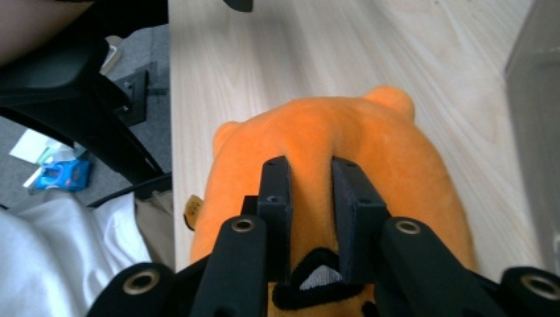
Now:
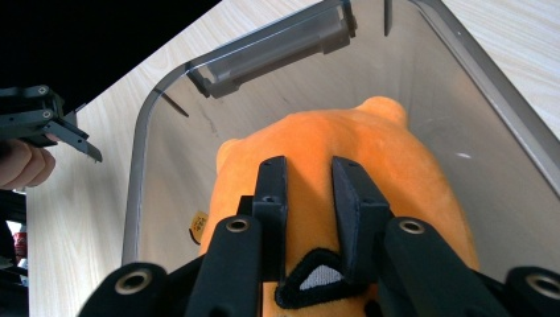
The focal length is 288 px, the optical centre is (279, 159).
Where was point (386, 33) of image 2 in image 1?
out of view
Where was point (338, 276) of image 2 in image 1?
moved
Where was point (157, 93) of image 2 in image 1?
out of view
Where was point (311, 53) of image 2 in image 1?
out of view
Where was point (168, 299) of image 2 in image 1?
on the gripper
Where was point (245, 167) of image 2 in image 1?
moved
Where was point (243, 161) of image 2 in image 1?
moved
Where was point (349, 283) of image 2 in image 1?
on the gripper
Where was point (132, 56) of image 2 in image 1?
out of view
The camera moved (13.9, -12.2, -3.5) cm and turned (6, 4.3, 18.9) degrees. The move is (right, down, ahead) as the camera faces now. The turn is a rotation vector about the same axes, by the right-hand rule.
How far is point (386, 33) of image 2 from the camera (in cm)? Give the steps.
Same point in image 1: out of view, so can't triangulate
Estimated depth ≈ 15.2 cm
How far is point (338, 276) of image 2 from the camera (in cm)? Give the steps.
Same point in image 1: it moved, so can't triangulate
Estimated depth ≈ 8.2 cm
